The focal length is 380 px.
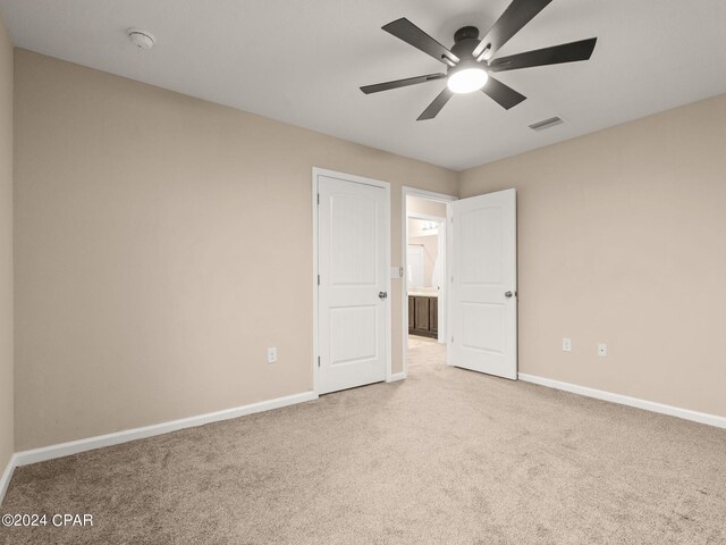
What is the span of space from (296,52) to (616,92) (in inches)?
90.1

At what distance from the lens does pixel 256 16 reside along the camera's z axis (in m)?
1.96

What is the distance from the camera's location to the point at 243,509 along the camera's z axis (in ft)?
5.85

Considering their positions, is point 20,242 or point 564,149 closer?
point 20,242

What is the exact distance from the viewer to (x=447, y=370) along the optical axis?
4406mm

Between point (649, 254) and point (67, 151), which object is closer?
point (67, 151)

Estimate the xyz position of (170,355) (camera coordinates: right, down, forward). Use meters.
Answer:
(-1.37, 0.59, 2.68)

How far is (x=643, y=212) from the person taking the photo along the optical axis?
317cm

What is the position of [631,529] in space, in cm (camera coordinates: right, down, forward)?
(117, 112, 163)

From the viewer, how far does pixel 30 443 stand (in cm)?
221

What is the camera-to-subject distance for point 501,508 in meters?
1.78

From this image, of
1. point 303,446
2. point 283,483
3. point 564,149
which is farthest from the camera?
point 564,149

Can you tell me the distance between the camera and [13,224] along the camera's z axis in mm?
2174

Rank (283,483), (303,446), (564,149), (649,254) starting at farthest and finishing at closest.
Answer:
1. (564,149)
2. (649,254)
3. (303,446)
4. (283,483)

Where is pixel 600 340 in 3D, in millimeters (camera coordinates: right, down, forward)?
(2178, 618, 3439)

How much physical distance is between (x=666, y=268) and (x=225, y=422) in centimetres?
369

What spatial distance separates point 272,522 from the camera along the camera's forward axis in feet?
5.53

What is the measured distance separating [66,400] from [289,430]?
4.61 ft

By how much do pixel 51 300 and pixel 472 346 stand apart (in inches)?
153

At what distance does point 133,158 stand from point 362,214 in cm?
199

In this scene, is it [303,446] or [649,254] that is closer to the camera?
[303,446]

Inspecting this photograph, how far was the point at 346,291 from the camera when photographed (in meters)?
3.66

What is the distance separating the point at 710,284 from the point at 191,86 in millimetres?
4085
